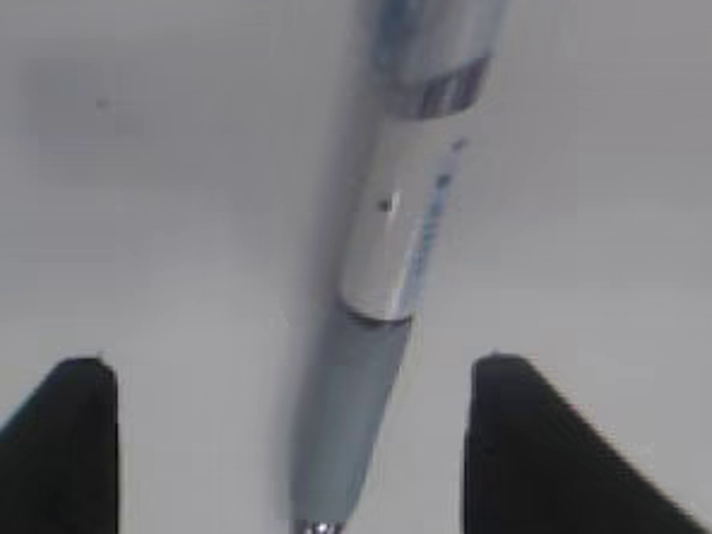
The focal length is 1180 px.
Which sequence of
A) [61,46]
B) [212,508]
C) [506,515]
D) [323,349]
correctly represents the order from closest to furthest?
[506,515], [61,46], [323,349], [212,508]

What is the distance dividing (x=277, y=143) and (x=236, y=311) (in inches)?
1.16

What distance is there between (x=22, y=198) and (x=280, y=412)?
0.054 m

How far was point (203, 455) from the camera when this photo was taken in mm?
195

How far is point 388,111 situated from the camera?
6.20 inches

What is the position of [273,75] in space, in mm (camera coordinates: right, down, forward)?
(-11, -26, 159)

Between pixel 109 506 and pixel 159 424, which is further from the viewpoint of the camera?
pixel 159 424

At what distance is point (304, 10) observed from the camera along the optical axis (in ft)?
0.506

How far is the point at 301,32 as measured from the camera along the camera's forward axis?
156 mm

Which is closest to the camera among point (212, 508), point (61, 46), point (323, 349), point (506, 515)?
point (506, 515)

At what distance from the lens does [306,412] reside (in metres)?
0.190

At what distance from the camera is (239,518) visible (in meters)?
0.203

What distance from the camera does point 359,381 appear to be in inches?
6.98

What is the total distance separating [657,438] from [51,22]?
11.7 centimetres

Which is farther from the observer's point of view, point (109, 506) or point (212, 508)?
point (212, 508)

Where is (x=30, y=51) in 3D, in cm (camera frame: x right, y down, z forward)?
(-4.4, -2.9, 15.4)

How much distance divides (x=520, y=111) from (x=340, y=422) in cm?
5.4

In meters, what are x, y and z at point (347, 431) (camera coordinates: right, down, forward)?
(-0.001, 0.025, 0.183)

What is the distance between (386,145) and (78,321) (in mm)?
56

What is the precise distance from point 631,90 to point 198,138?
2.37 inches

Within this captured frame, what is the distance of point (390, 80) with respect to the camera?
15.6cm

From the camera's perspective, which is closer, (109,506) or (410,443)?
(109,506)

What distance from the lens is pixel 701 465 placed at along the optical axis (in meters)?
0.205
